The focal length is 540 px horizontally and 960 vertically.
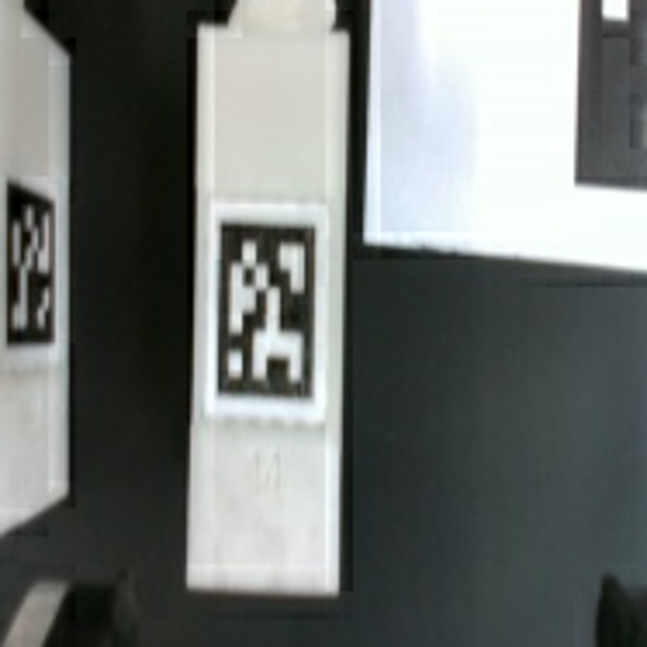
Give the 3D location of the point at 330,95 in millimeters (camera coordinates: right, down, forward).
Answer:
(1, -26, 110)

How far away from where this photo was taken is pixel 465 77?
0.14m

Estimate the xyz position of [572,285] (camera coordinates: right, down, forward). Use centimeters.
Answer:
(6.3, -0.5, 13.8)

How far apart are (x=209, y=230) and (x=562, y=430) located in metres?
0.09

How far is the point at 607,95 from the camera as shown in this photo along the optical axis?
0.452 feet

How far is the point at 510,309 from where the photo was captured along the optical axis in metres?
0.14

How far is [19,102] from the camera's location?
0.395ft

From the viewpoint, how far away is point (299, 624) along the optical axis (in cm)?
13.9

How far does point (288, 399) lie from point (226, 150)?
0.03 meters

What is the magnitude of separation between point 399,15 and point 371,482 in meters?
0.07

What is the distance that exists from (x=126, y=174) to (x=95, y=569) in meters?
0.06

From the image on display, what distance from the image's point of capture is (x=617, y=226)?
0.450 feet

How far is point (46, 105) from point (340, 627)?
3.99 inches

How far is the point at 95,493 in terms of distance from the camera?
141 millimetres

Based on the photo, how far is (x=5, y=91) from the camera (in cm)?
11.6

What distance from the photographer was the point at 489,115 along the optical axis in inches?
5.47

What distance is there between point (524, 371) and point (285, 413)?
65mm

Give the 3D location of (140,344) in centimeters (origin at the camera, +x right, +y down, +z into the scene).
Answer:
(-4.7, 0.3, 14.2)
